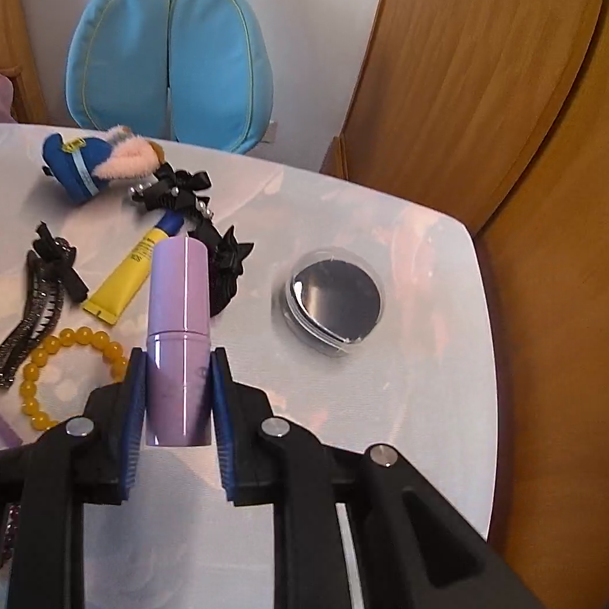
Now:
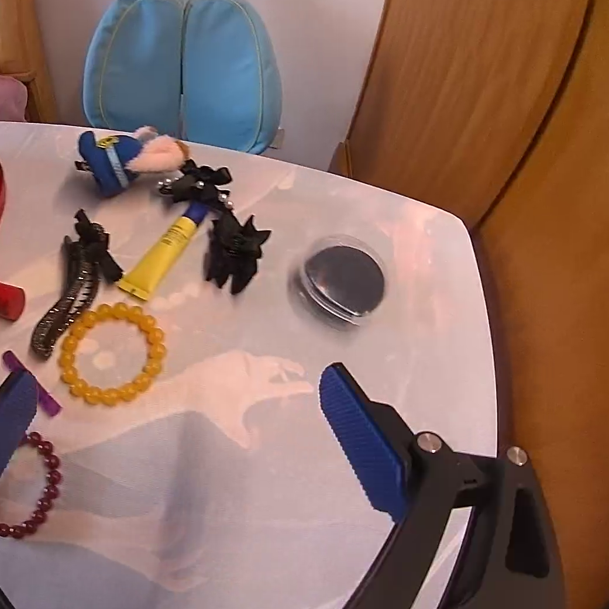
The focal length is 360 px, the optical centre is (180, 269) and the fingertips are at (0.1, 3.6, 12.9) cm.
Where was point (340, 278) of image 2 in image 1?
[330, 299]
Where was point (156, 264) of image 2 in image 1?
[124, 282]
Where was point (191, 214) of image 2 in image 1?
[164, 225]
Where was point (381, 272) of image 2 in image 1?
[376, 289]
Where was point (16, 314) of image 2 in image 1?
out of view
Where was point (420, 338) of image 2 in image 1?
[418, 363]
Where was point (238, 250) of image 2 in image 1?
[215, 266]
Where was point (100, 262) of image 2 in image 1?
[64, 281]
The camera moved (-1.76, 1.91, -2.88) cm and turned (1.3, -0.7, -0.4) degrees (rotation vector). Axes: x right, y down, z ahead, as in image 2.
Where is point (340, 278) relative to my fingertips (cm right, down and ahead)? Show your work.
Match in image 1: (330, 299)
Lens distortion: small
With the camera's turn undone = (330, 299) rotated by (-1.3, 0.7, 0.4) degrees = (335, 308)
Shift in y = 308 − 278 = 30 px
Pixels from centre = 308 − 269 = 39 px
Depth = (focal length × move down − pixels from centre × move ahead) ÷ shift = (360 × 1.91 − 39 × (-2.88)) ÷ 30 = (687.6 − (-112.32)) ÷ 30 = 799.92 ÷ 30 = 26.7 cm
Right of the camera ≈ 12.8 cm
Down from the camera ≈ 0.8 cm
Offset = (right, down, depth) − fingertips = (12.8, 0.8, 26.7) − (0.1, 3.6, 12.9) = (12.7, -2.8, 13.8) cm
Would closing now pinch that exact spot? no
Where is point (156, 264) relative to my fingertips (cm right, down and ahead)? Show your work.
Match in image 1: (124, 282)
Lens distortion: small
With the camera's turn undone = (124, 282) rotated by (-1.3, 0.7, 0.4) degrees = (128, 290)
Shift in x = 128 − 156 = -28 px
Pixels from centre = 128 − 180 = -52 px
Depth = (focal length × move right − pixels from centre × move ahead) ÷ shift = (360 × (-1.76) − (-52) × (-2.88)) ÷ (-28) = (-633.6 − 149.76) ÷ (-28) = -783.36 ÷ (-28) = 28.0 cm
Right of the camera = (x − centre x) × depth ÷ focal length = (156 − 180) × 28.0 ÷ 360 = -1.9 cm
Down from the camera = (y − centre y) × depth ÷ focal length = (264 − 269) × 28.0 ÷ 360 = -0.4 cm
Offset = (right, down, depth) − fingertips = (-1.9, -0.4, 28.0) − (0.1, 3.6, 12.9) = (-2.0, -4.0, 15.1) cm
Would closing now pinch that exact spot? no
